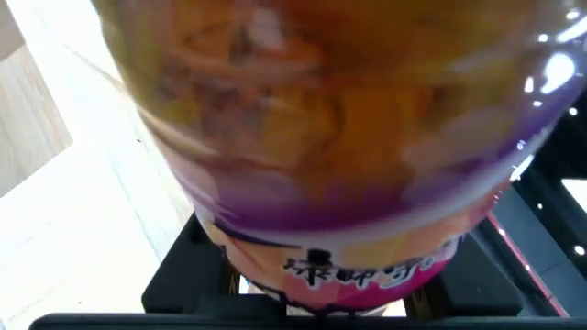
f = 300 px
The z-distance from the camera to pixel (54, 192) is 0.21m.
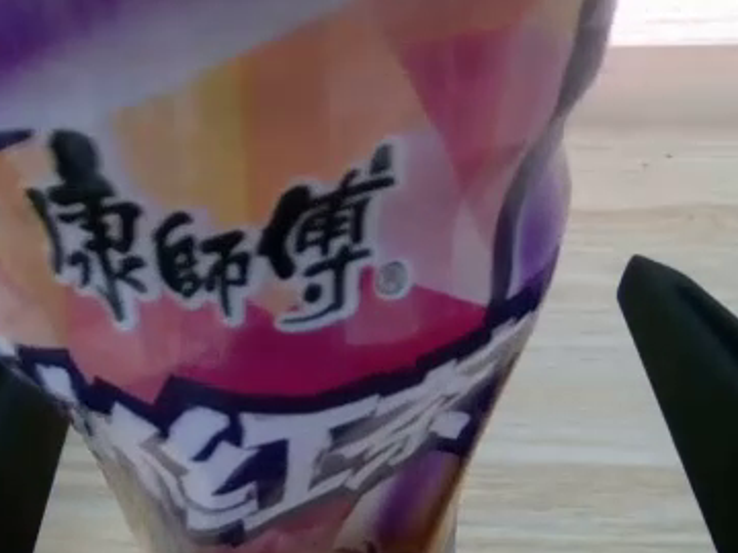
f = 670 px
The z-distance from the camera to pixel (601, 468) is 0.20m.
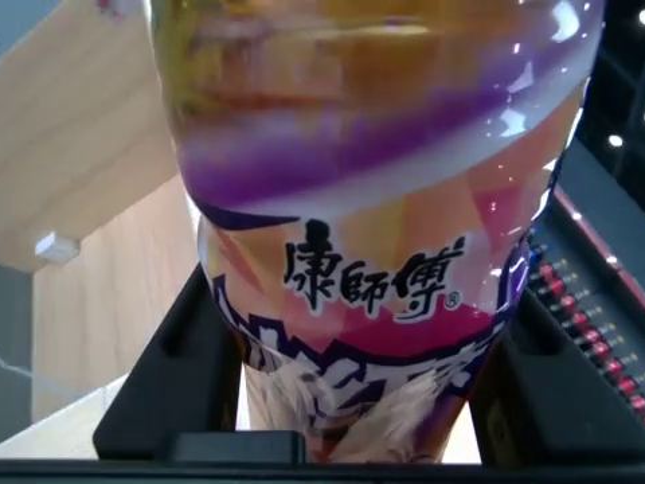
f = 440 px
The z-distance from the camera to pixel (135, 305) is 1.04m.
